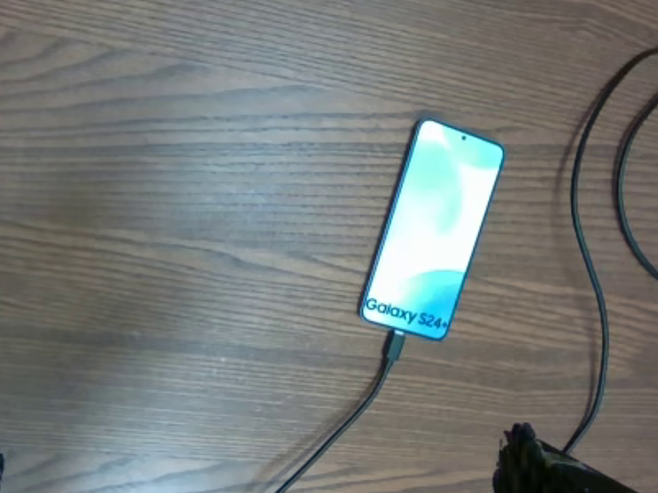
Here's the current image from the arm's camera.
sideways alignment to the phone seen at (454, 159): Right 15.0 centimeters.
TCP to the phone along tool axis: 32.4 centimeters.
